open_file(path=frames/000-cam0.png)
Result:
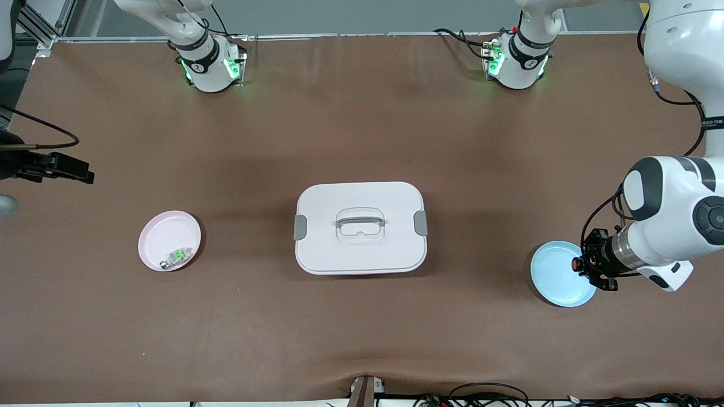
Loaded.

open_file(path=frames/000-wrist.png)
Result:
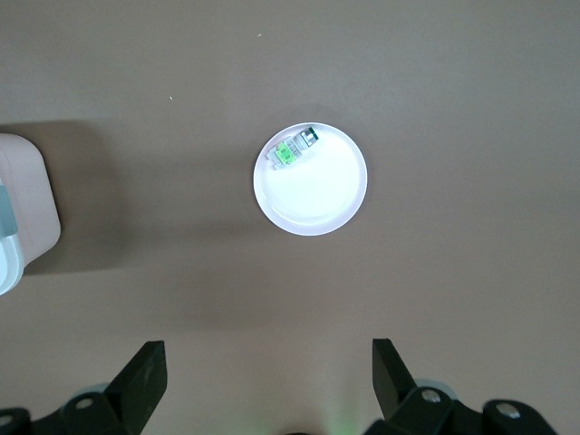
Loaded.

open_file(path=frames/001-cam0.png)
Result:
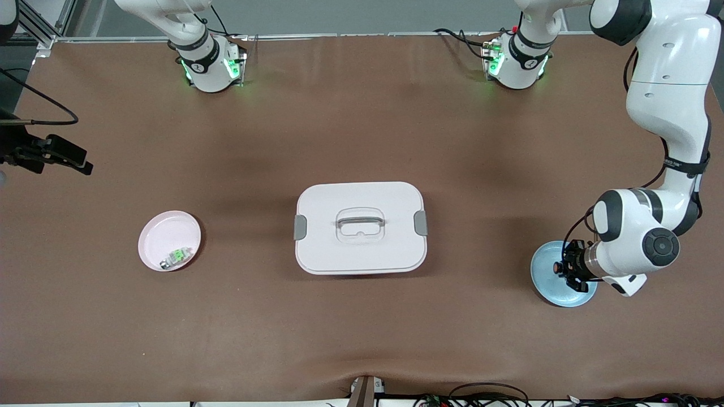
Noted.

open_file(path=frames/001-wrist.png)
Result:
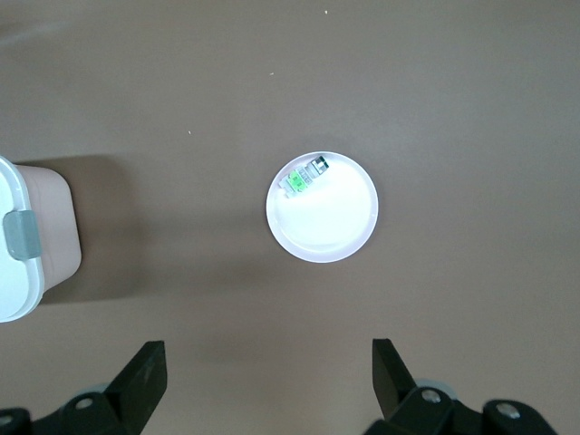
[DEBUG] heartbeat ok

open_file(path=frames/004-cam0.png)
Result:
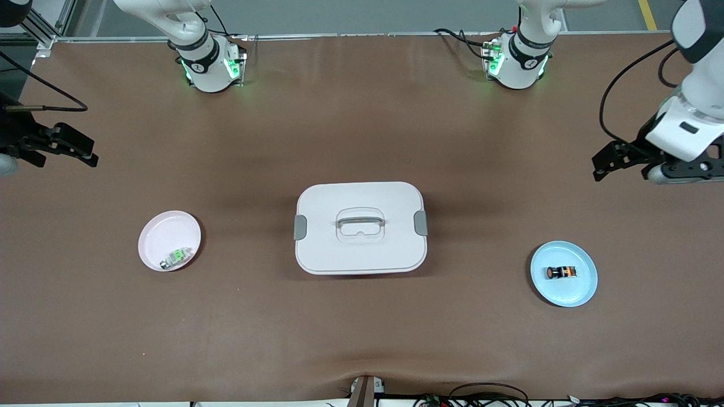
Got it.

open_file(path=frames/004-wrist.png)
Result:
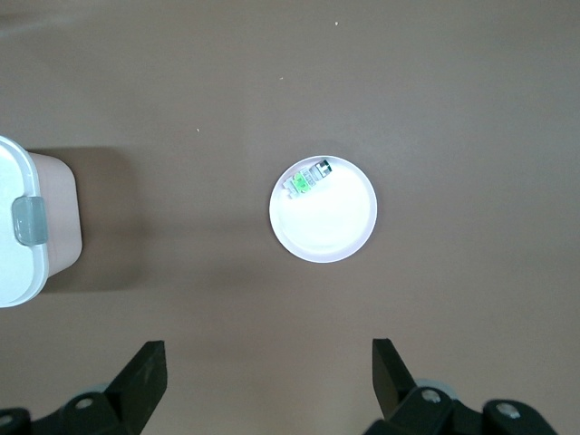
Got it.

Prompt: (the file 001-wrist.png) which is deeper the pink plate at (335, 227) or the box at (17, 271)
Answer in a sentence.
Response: The pink plate is deeper.

